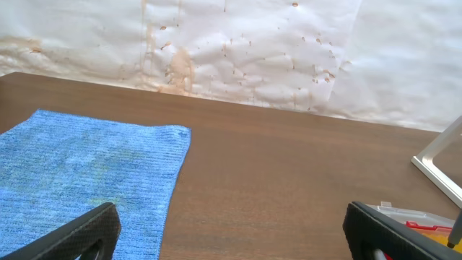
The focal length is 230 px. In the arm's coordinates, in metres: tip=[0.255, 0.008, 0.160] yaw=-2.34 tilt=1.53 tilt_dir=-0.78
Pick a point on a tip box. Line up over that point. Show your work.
Tip box: at (414, 221)
Spot straight below the gripper: below the image
Gap right in the image ≈ 0.286 m
Gap up in the image ≈ 0.178 m
Image right, in the arm's axes = (cos(yaw), sin(yaw)) = (cos(-2.34), sin(-2.34)) = (-0.696, -0.718)
Image up, in the arm's axes = (-sin(yaw), cos(yaw)) = (0.718, -0.696)
Move = gap right × image right + gap up × image up = 0.286 × (-0.696, -0.718) + 0.178 × (0.718, -0.696) = (-0.071, -0.329) m
Target = tip + move = (0.255, 0.008) + (-0.071, -0.329) = (0.184, -0.321) m
Length of the move = √((-0.071)² + (-0.329)²) = 0.337 m
Lined up before moving (within 0.02 m)? 0.337 ≥ 0.02, so no
